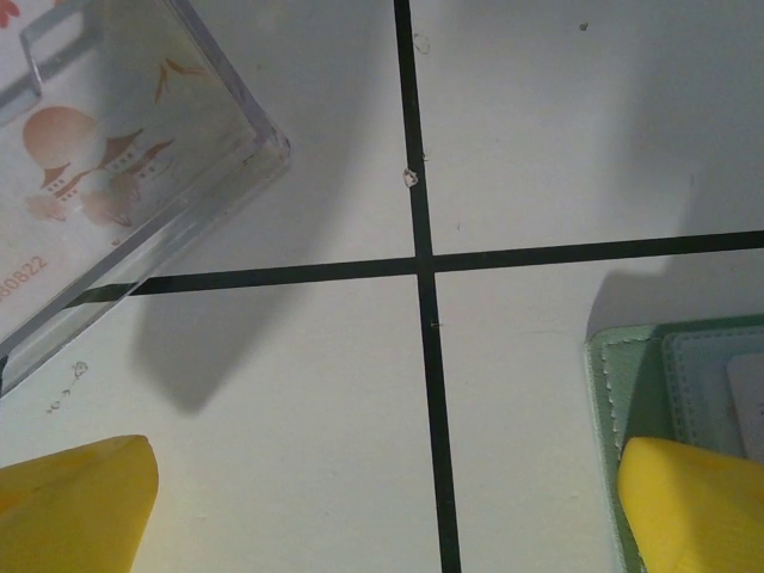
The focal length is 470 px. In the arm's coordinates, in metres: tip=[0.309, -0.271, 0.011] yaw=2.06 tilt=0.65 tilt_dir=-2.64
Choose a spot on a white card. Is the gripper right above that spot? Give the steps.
White card: at (744, 369)
Going straight down, the gripper lands at: (386, 456)
Offset right in the picture: about 0.071 m
Offset up in the picture: about 0.018 m
Picture right, in the arm's axes = (cos(yaw), sin(yaw)) = (cos(2.06), sin(2.06)) = (-0.470, 0.883)
Picture up, in the arm's axes = (-sin(yaw), cos(yaw)) = (-0.883, -0.470)
Move = offset right * picture right + offset up * picture up = 0.071 * (-0.470, 0.883) + 0.018 * (-0.883, -0.470) = (-0.049, 0.054) m
New position = tip + move = (0.309, -0.271) + (-0.049, 0.054) = (0.260, -0.217) m
Length of the move = sqrt((-0.049)^2 + 0.054^2) = 0.073 m
Lined up (within 0.02 m)? 0.073 >= 0.02, so no
